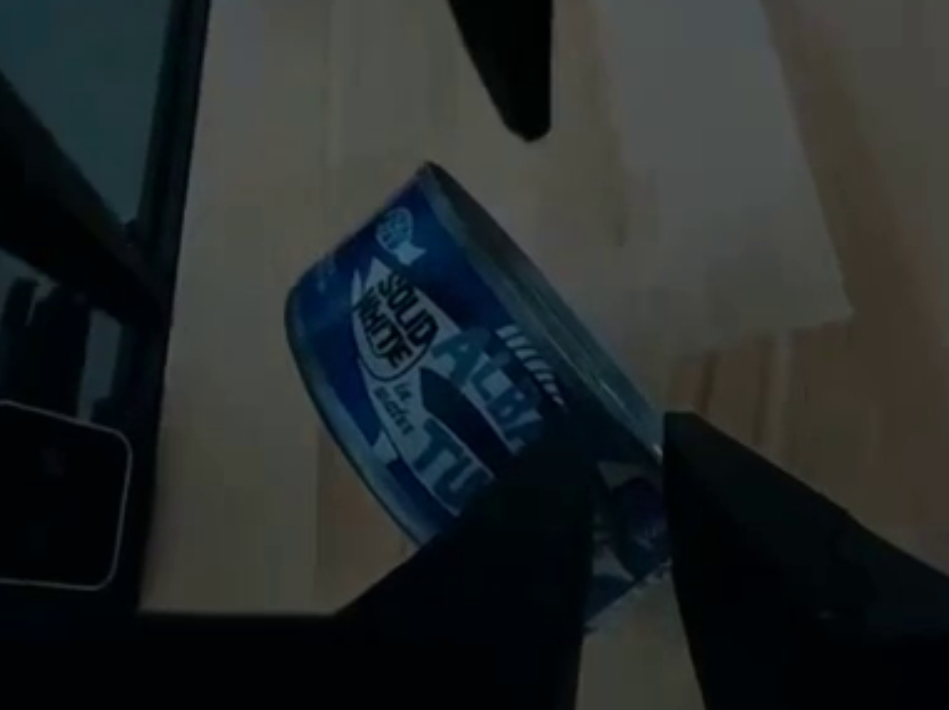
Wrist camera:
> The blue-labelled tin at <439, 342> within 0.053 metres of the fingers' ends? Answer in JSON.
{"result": true}
